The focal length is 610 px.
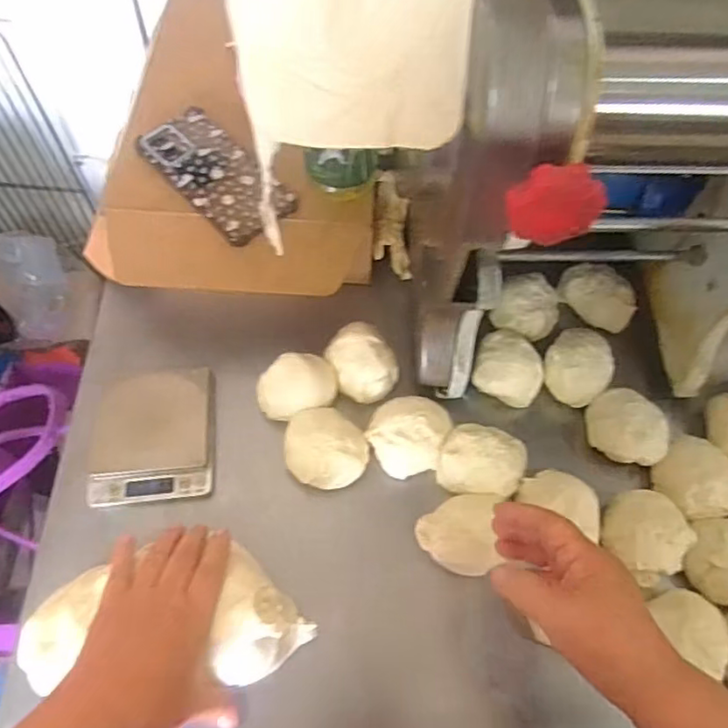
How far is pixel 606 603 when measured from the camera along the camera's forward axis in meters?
0.35

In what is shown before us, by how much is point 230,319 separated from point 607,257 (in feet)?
1.20

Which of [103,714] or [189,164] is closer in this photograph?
[103,714]

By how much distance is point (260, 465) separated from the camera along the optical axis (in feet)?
1.81

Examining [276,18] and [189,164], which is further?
[189,164]

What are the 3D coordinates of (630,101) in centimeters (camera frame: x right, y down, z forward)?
(18.5, -18.2, 42.3)

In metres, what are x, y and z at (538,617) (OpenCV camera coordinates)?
(0.103, 0.149, 0.359)

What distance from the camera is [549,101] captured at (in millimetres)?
284

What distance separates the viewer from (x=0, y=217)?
3.577ft

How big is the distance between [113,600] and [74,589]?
0.04 metres

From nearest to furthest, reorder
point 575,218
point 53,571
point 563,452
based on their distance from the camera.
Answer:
point 575,218 → point 53,571 → point 563,452

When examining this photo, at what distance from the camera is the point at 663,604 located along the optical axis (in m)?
0.48

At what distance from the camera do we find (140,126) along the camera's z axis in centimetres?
63.8

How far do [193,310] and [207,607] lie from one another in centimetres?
30.7

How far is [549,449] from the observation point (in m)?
0.57

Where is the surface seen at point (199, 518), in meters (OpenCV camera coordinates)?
(-0.141, 0.133, 0.523)

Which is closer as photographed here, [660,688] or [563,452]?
[660,688]

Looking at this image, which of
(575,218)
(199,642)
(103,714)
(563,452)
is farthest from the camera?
(563,452)

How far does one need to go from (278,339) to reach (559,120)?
38.7 cm

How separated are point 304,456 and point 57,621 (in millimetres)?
217

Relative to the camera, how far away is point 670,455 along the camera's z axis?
534 millimetres

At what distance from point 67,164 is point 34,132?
64mm

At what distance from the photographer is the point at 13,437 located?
71.0 cm
